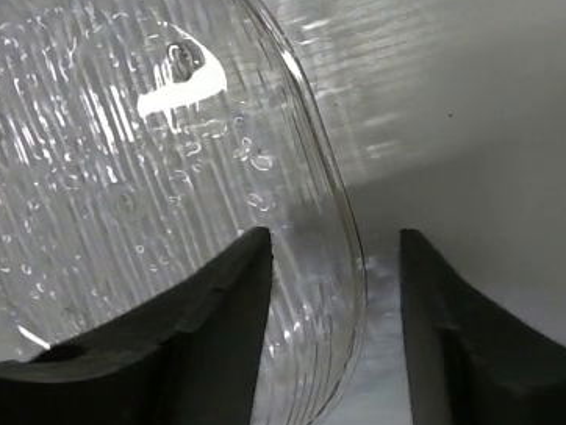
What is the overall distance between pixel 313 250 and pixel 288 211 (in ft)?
0.038

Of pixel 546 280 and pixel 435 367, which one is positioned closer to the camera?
pixel 435 367

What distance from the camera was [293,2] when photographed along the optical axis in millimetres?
139

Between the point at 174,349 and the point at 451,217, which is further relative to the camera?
the point at 451,217

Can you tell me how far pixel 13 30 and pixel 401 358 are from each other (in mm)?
135

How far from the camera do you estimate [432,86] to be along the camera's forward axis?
132 mm

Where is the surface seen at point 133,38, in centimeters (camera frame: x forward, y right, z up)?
(15.8, -3.8, 4.4)

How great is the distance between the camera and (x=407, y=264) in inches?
4.87

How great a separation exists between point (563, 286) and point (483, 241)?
0.021m

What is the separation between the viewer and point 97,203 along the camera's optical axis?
0.179 meters

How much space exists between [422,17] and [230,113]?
53 millimetres

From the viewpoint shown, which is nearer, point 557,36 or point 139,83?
point 557,36

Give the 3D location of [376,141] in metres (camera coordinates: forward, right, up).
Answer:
(0.142, 0.022, 0.017)

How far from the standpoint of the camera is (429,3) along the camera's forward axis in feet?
0.417

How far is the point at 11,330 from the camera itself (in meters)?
0.207

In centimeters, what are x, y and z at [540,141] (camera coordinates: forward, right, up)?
(12.7, 5.6, 1.5)

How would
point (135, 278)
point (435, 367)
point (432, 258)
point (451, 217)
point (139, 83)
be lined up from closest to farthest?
1. point (435, 367)
2. point (432, 258)
3. point (451, 217)
4. point (139, 83)
5. point (135, 278)

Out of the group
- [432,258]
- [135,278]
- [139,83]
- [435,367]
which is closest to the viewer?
[435,367]

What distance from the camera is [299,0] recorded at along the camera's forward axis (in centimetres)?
13.8

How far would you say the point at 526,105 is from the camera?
12.6 centimetres

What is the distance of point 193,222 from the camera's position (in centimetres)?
16.8

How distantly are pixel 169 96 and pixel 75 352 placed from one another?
0.302ft
